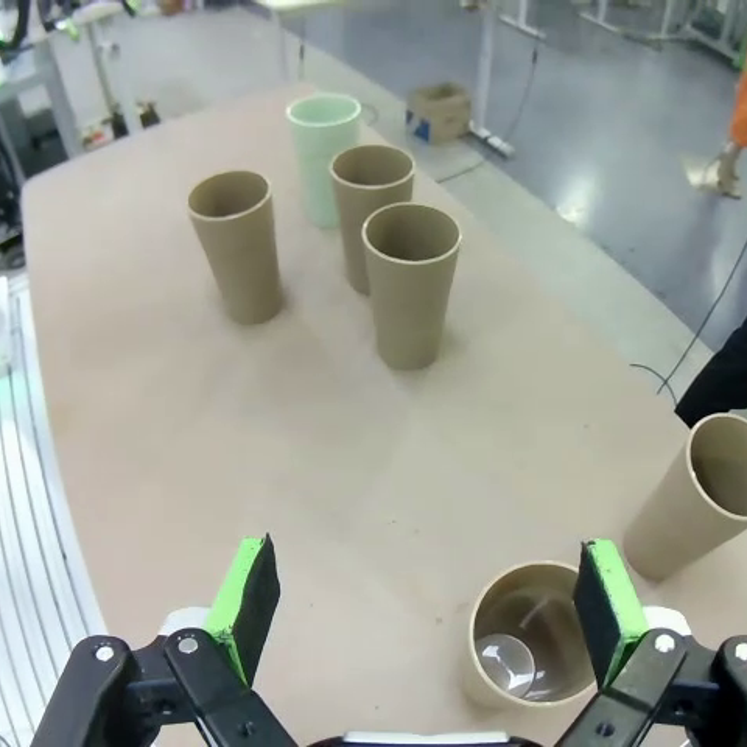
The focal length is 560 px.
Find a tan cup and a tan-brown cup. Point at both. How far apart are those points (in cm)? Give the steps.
Tan cup: at (413, 240), depth: about 53.8 cm
Tan-brown cup: at (212, 201), depth: about 55.6 cm
Offset in the image plane: about 21.8 cm
Depth offset = 55.6 - 53.8 = 1.8 cm
Straight-line distance = sqrt(offset in the image plane^2 + depth offset^2) = sqrt(21.8^2 + 1.8^2) = 21.9 cm
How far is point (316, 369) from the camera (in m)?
0.598
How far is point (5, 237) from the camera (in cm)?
201.0
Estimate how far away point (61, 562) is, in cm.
60.0
